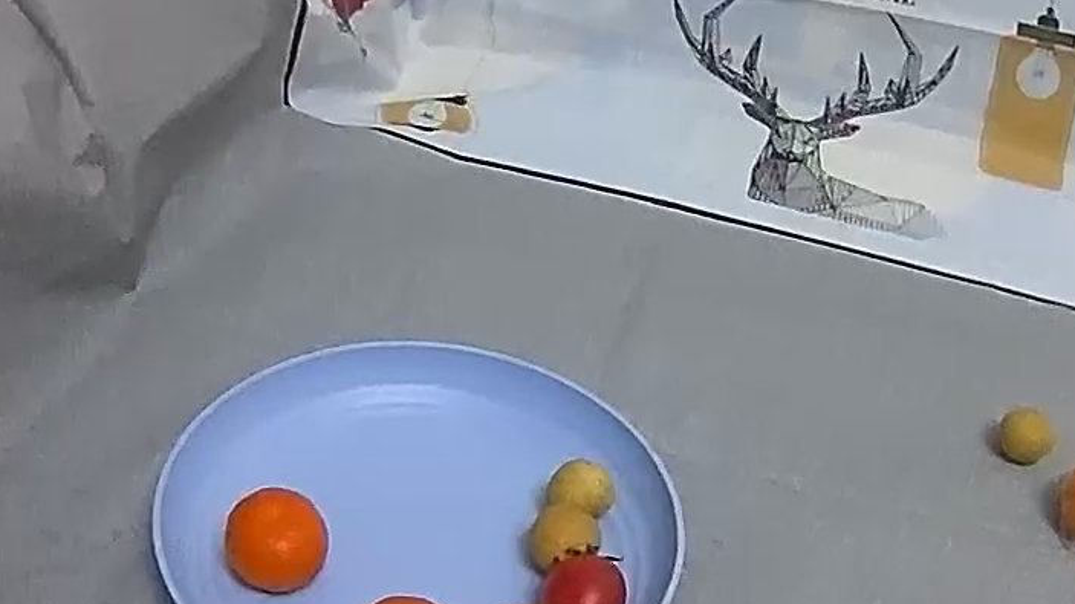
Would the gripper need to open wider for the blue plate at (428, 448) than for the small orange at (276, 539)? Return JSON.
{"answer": "yes"}

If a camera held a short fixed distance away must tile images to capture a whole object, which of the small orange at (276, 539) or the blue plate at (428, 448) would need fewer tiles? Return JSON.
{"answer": "the small orange"}

